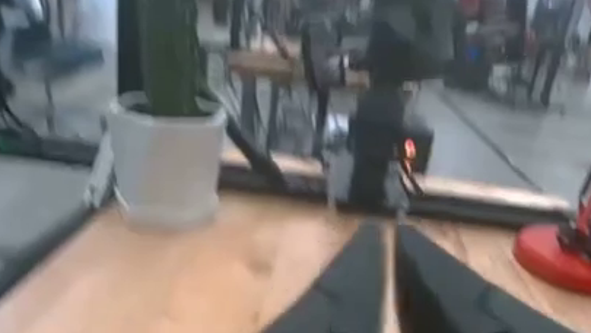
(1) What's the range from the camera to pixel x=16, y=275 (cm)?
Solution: 48.8 centimetres
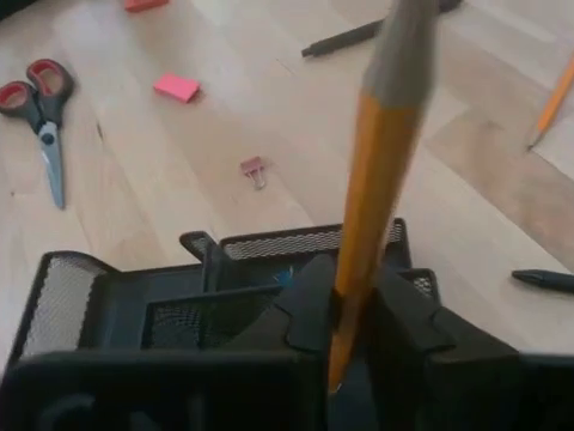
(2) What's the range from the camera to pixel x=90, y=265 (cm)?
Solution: 24.3 centimetres
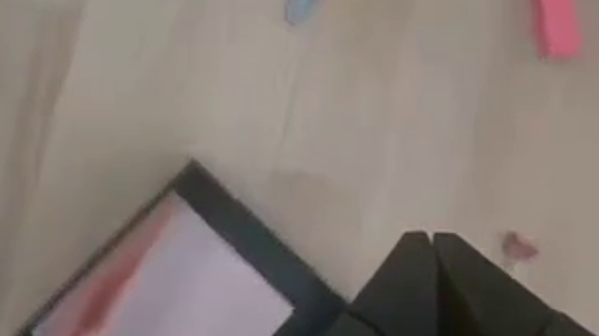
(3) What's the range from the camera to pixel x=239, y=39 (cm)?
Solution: 27.9 centimetres
